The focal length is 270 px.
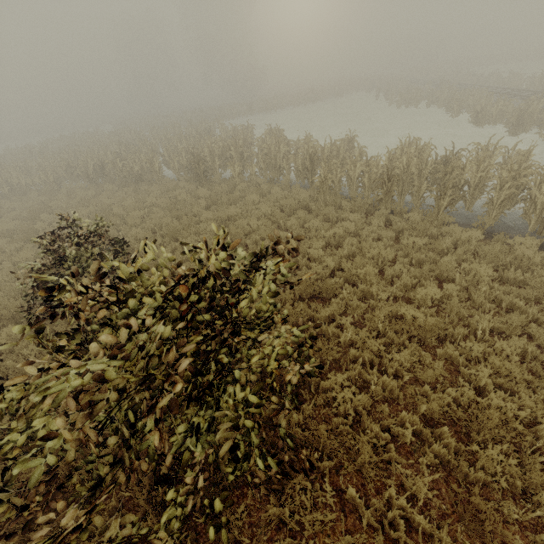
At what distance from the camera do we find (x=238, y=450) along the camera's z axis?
14.4 ft

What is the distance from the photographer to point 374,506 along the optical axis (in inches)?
145

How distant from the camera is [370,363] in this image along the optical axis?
5.39m

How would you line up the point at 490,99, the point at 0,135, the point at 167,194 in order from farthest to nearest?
1. the point at 0,135
2. the point at 490,99
3. the point at 167,194

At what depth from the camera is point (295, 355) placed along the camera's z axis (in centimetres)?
407

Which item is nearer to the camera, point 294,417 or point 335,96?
point 294,417

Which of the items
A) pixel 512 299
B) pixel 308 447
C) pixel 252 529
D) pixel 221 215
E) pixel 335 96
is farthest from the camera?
pixel 335 96

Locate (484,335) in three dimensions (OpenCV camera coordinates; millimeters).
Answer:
(4276, 1277, 5484)

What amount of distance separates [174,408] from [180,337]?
4.19ft

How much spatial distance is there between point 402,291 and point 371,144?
15903 mm

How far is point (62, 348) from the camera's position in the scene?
3258 millimetres

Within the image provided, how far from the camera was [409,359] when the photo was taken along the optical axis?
5160 millimetres

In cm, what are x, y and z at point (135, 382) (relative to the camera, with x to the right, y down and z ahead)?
(-120, 97, 239)

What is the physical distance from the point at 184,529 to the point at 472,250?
872cm

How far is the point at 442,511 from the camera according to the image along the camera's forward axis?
11.7ft

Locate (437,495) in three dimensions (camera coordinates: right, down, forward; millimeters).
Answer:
(2245, 3041, 3693)

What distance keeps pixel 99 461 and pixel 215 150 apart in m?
17.2

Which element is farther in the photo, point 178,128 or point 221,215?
point 178,128

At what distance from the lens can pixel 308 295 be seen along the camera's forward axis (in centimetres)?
699

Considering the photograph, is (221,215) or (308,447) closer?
(308,447)
